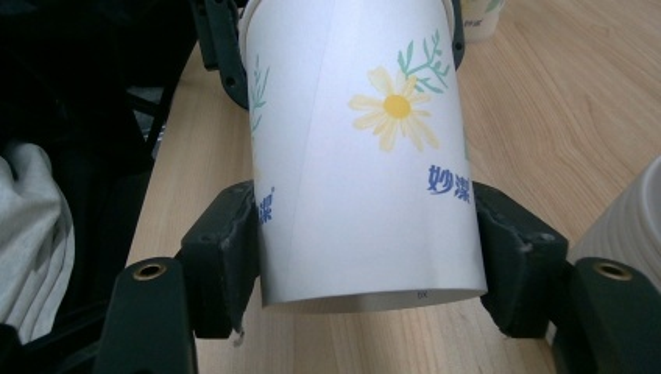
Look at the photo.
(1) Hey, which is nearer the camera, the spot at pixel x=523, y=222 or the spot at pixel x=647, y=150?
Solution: spot at pixel x=523, y=222
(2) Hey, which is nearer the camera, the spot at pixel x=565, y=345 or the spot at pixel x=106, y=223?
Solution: spot at pixel x=565, y=345
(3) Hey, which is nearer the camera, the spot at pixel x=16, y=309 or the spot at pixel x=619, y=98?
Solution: spot at pixel x=16, y=309
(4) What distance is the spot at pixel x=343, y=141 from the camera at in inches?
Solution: 2.9
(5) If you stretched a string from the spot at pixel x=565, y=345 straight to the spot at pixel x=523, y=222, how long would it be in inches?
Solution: 1.0
